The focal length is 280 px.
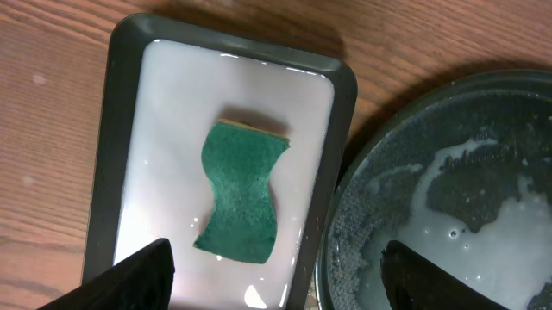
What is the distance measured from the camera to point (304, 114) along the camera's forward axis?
0.253 meters

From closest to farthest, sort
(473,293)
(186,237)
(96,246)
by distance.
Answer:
(473,293) → (96,246) → (186,237)

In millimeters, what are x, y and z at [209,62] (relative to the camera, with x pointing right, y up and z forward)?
(-59, 80, 240)

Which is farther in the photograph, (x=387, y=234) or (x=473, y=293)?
(x=387, y=234)

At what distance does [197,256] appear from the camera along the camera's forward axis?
26.6 centimetres

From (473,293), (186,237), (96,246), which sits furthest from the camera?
(186,237)

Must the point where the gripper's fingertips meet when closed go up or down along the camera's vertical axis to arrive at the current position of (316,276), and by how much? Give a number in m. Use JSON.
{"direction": "down", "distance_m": 0.082}

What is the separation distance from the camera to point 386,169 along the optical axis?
266 mm

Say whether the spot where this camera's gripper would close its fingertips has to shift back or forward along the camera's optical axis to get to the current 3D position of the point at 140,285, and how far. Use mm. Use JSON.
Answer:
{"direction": "back", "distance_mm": 21}

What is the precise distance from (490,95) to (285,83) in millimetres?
194

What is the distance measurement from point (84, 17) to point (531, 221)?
46.6cm

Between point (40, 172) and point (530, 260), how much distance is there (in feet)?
1.610

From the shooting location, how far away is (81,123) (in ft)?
0.801

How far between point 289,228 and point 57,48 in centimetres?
25.7

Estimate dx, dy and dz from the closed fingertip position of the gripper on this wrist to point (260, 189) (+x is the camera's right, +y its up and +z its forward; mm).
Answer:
(-14, 6, 142)

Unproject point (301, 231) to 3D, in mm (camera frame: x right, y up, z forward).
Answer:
(22, -73, 269)

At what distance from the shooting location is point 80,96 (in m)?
0.241

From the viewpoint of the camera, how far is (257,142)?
22.7 centimetres

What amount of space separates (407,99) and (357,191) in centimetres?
9.9

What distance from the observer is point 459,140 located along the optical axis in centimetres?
26.8

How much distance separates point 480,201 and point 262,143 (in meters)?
0.230

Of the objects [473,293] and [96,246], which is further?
[96,246]

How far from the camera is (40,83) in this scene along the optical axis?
23.7 centimetres

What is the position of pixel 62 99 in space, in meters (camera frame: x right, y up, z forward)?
(-0.187, 0.049, 0.240)

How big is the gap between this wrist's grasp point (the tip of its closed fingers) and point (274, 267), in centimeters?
19.3

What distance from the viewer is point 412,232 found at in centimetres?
27.8
